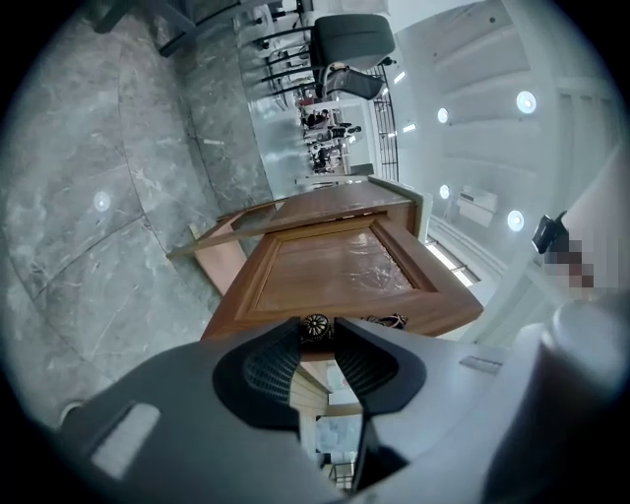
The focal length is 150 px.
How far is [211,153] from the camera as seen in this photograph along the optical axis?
0.46 meters

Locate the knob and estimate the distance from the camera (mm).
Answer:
(316, 326), 94 mm

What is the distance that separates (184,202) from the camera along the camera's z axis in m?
0.39

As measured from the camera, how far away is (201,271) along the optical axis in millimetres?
384

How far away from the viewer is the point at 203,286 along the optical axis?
1.235 feet

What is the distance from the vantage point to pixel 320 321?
95mm

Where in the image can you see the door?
(335, 265)
